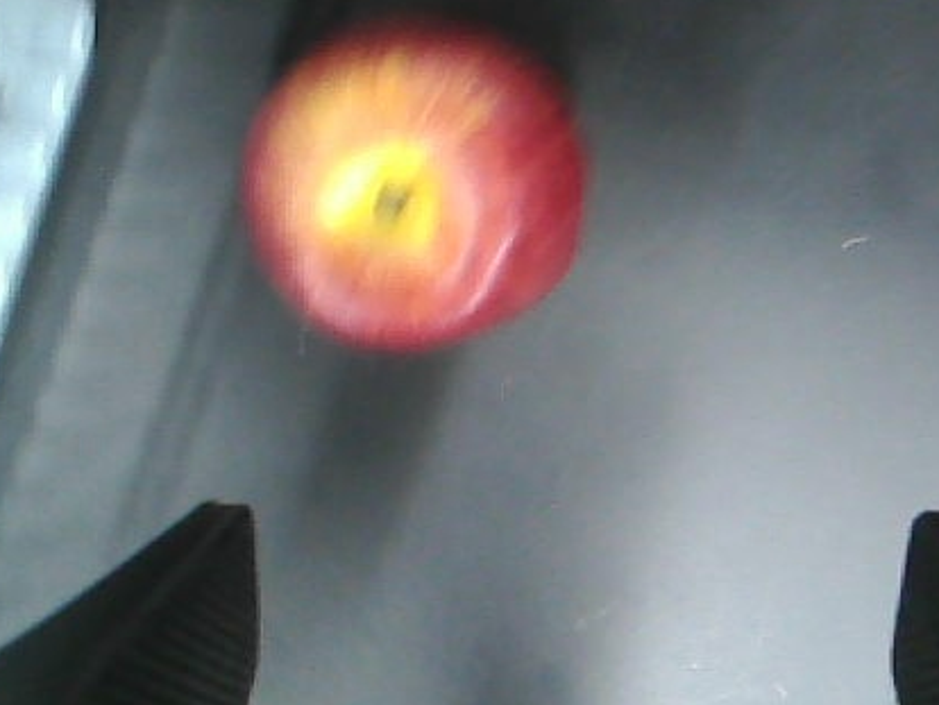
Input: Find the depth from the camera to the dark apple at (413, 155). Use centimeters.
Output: 23.7 cm.
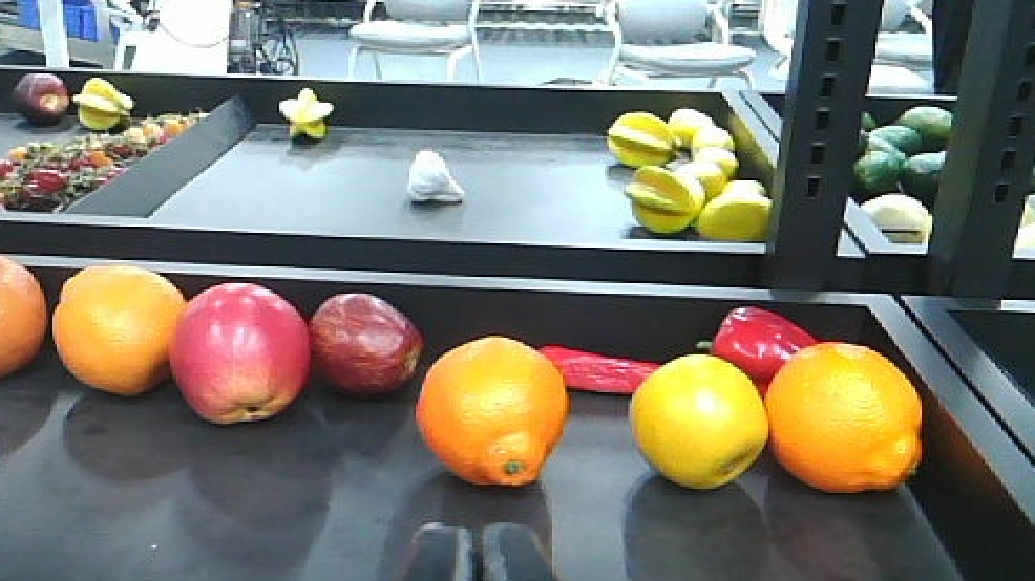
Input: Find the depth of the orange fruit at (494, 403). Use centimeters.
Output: 60.7 cm.
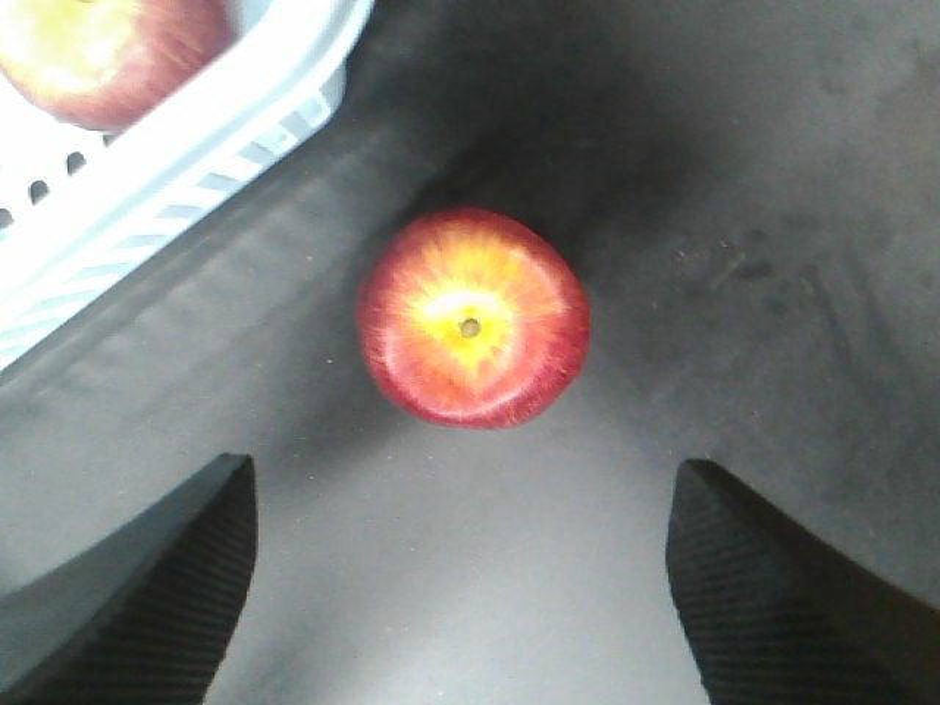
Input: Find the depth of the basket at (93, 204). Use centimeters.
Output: 14.7 cm.
